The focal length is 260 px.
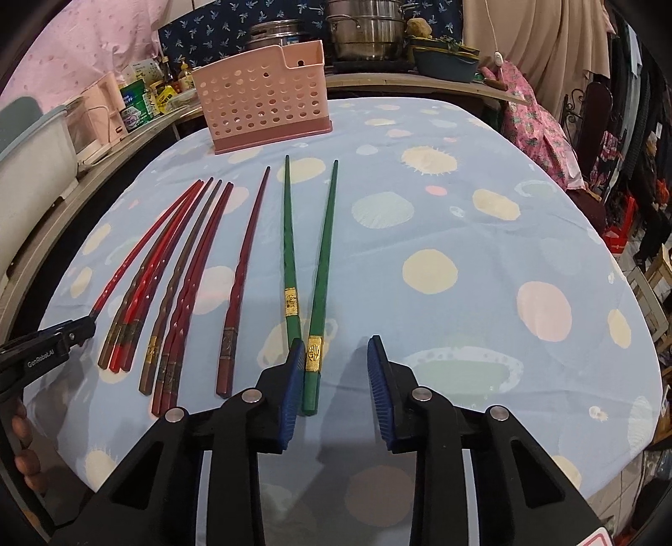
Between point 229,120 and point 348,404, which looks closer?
point 348,404

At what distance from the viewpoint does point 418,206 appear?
19.7 centimetres

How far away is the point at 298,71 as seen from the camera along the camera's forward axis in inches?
10.01

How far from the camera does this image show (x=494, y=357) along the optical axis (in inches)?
4.55

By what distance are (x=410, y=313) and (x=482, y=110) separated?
946 millimetres

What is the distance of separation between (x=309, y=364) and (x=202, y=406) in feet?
0.214

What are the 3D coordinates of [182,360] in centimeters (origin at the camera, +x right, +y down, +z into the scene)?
(-9.4, 4.8, 13.3)

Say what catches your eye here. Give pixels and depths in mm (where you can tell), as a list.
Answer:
- chair (588, 117)
- pink perforated utensil holder (262, 100): 280 mm

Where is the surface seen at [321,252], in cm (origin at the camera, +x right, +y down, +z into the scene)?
(-1.1, -2.0, 17.3)

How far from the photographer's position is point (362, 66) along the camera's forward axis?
64.6 centimetres

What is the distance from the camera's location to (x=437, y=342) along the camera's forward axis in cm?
12.7

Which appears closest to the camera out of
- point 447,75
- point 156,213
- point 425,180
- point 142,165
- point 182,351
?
point 182,351

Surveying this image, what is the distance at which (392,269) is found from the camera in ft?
0.526

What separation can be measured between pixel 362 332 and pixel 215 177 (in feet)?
0.874

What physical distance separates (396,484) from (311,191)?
0.226 metres

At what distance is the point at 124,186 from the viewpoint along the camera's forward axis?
0.400 meters

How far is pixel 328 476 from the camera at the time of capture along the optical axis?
0.091m
